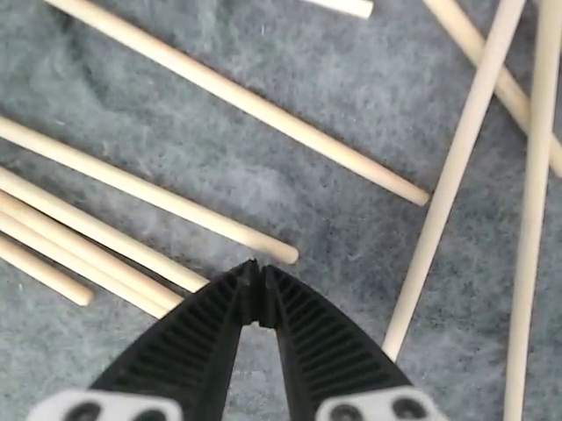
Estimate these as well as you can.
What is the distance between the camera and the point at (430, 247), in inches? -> 5.2 inches
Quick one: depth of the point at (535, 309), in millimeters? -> 140 millimeters
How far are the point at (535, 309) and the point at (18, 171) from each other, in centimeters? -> 18.3 centimeters
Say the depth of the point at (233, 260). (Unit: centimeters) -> 13.8 centimeters
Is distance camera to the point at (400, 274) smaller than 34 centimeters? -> Yep
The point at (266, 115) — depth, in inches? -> 4.9 inches
